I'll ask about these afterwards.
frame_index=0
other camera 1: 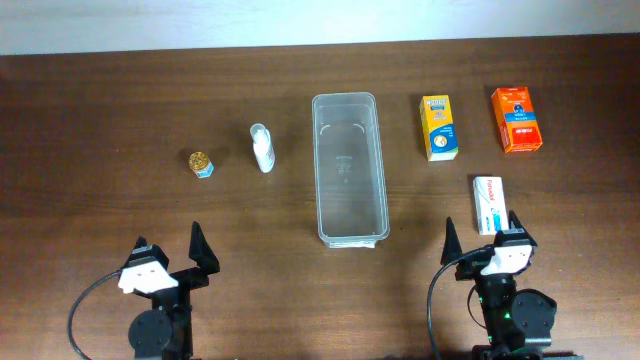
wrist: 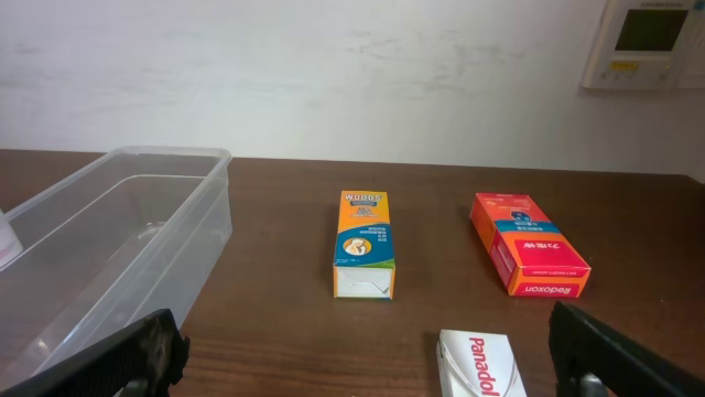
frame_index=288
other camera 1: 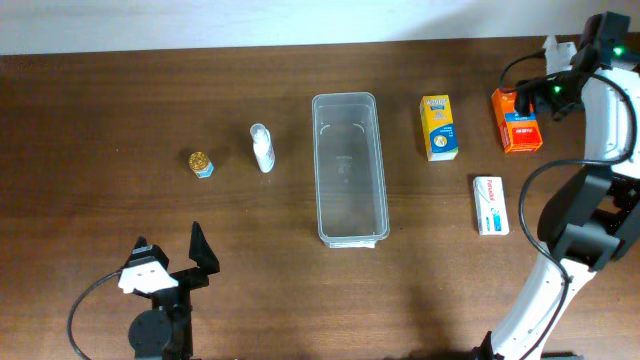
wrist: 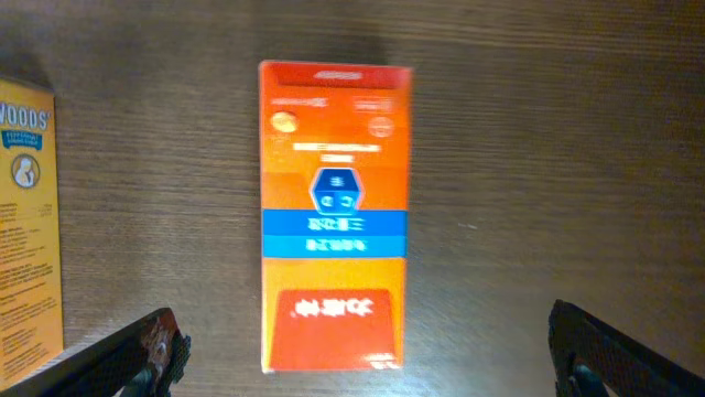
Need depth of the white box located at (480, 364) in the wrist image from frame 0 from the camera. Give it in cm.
25.0 centimeters, roughly.
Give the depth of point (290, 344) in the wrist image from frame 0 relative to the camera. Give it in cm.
That's 29.1 centimeters.
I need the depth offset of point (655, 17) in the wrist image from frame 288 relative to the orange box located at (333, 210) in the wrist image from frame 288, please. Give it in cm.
Close to 4.4 centimeters.
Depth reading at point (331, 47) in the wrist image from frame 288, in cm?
Approximately 19.8 centimeters.
